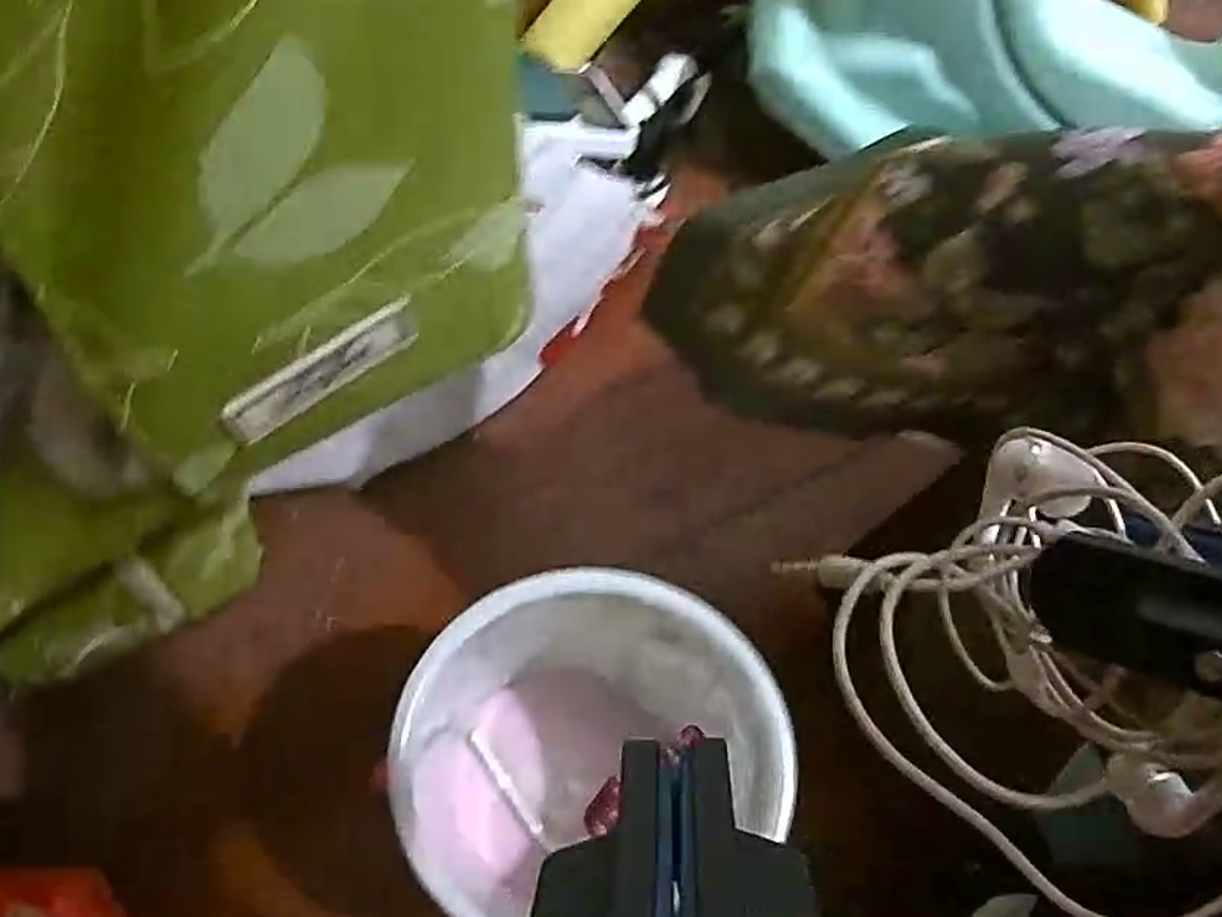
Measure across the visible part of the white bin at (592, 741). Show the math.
Physical size ≈ 18.4 cm
Opposite edges: (386, 794), (770, 671)
Size in pixels = √((770 − 386)² + (794 − 671)²) = 403 px
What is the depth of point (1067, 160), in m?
0.24
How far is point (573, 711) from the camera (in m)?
0.56
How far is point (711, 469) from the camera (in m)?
0.66
